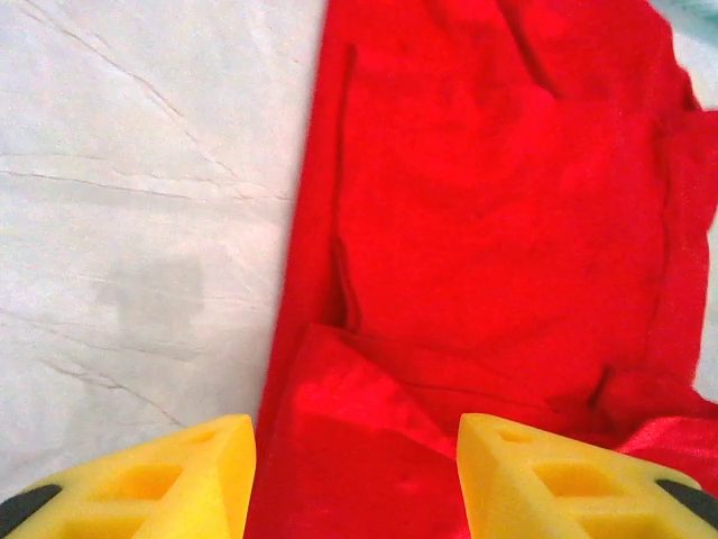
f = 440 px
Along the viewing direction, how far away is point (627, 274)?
24.4 centimetres
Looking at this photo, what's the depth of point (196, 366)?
16.0 centimetres
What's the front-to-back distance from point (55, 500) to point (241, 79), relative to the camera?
10.9 centimetres
